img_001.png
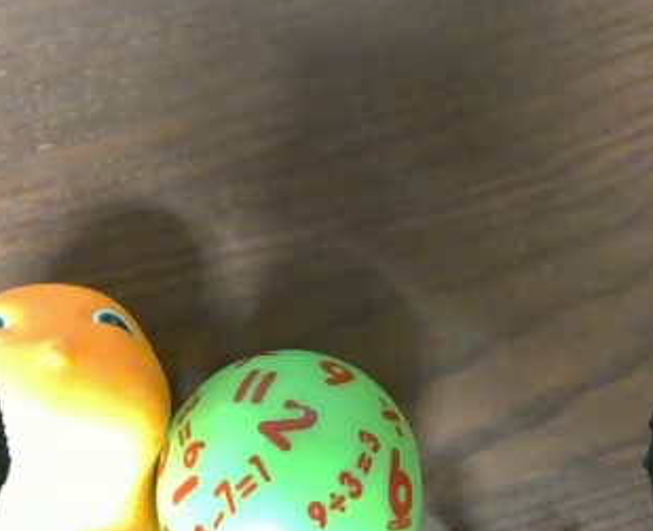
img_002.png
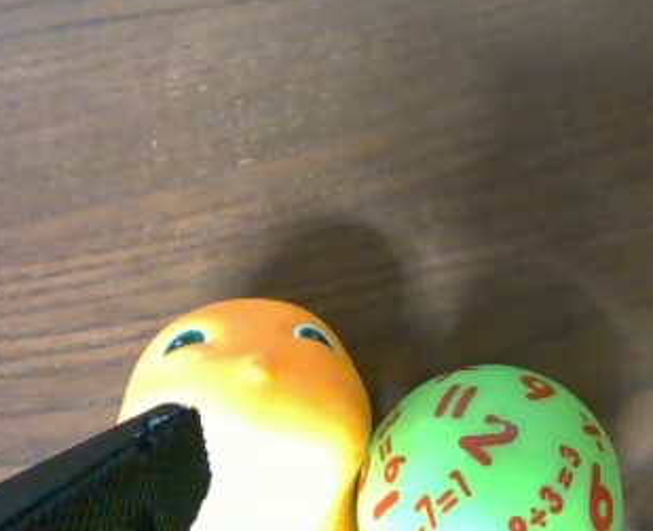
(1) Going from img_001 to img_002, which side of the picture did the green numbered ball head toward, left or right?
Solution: right
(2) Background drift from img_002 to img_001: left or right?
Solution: left
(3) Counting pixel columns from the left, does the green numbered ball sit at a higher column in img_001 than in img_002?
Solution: no
